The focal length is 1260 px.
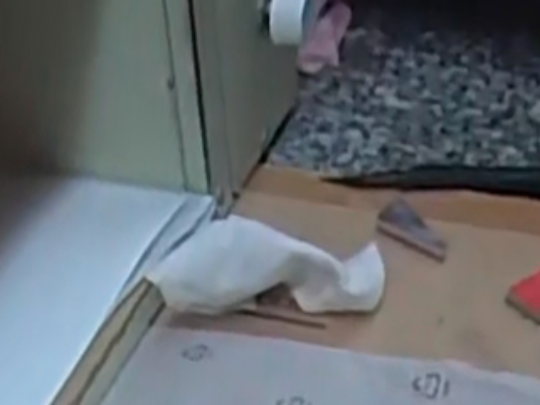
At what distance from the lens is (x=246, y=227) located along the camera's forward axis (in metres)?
0.448

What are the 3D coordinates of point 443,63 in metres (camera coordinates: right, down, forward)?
(0.088, -0.070, 0.643)

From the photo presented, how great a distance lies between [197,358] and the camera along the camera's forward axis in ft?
1.436

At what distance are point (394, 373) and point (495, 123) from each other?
8.16 inches

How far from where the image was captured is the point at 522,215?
0.508m

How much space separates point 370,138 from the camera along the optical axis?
22.76 inches

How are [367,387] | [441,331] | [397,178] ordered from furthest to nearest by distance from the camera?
[397,178]
[441,331]
[367,387]

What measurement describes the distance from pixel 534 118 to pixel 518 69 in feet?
0.146

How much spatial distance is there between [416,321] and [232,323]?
6.7cm

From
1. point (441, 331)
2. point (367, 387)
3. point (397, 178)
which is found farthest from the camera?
point (397, 178)

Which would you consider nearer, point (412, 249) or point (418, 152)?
point (412, 249)

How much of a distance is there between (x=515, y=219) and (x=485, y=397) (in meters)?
0.122

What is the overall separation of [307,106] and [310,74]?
29mm

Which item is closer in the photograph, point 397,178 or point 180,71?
point 180,71

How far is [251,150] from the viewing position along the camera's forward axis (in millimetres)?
538

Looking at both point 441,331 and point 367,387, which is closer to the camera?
point 367,387

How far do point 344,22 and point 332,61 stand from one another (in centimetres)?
4.4

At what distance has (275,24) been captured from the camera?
50.8cm

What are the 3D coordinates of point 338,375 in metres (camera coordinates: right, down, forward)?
(0.023, 0.058, 0.418)

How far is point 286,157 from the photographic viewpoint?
1.854 feet

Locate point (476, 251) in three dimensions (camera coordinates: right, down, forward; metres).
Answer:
(0.081, 0.019, 0.493)

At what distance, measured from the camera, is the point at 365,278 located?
1.496ft

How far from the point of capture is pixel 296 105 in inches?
23.81
